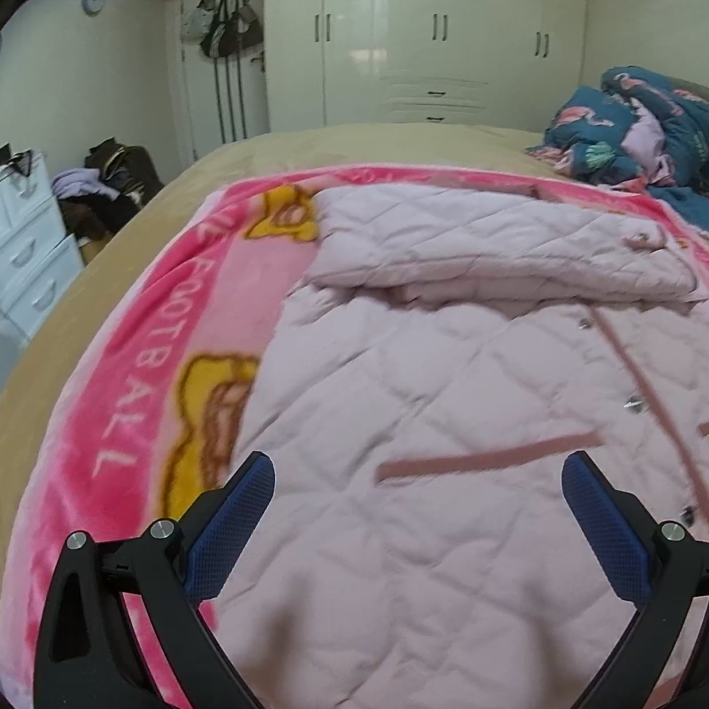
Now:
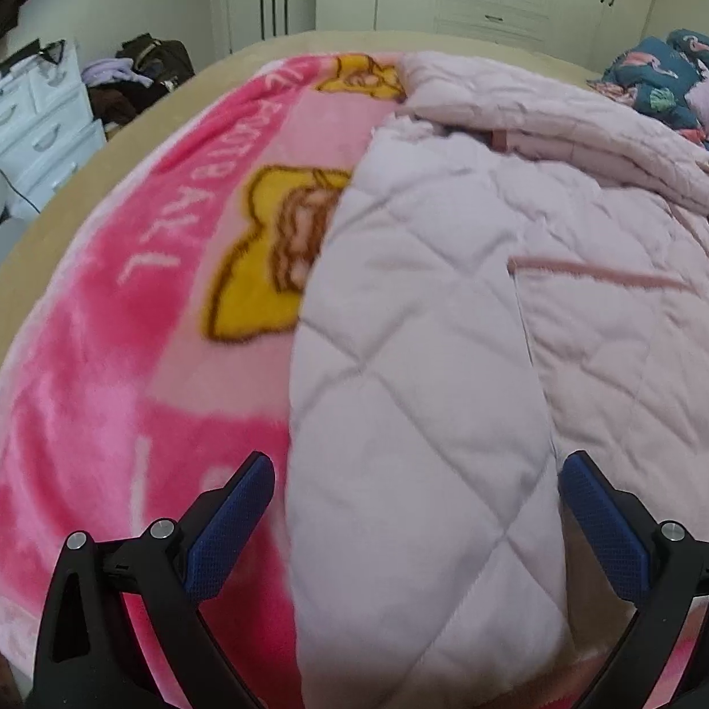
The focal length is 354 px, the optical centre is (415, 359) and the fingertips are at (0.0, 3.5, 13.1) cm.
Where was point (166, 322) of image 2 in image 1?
[132, 521]
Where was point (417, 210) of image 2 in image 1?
[302, 423]
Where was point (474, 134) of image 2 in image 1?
[375, 292]
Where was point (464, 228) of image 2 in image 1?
[340, 438]
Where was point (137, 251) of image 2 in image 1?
[103, 446]
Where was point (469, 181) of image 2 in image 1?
[355, 370]
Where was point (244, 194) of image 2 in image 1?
[176, 392]
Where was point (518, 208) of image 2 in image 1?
[399, 394]
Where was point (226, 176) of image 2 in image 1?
[164, 365]
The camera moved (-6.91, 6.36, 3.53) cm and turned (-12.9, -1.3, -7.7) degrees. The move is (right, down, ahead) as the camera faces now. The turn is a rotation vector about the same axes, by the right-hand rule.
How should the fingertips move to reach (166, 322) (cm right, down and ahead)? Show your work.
Match in image 1: (132, 521)
Lens distortion: too large to triangulate
Depth by eye ≈ 15.2 cm
Right of the camera ≈ -13.2 cm
Down from the camera ≈ -2.0 cm
From the fingertips = (right, down, depth) - fingertips = (-13.2, -2.0, 15.2) - (0.0, 3.5, 13.1) = (-13.2, -5.5, 2.1) cm
Between the fingers? no
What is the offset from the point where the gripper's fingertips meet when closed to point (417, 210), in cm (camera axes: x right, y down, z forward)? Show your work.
Match in image 1: (302, 423)
Lens distortion: too large to triangulate
Depth by eye ≈ 17.9 cm
Right of the camera ≈ 0.1 cm
Down from the camera ≈ -8.0 cm
From the fingertips = (right, down, depth) - fingertips = (0.1, -8.0, 17.9) - (0.0, 3.5, 13.1) = (0.1, -11.5, 4.8) cm
Between the fingers? no
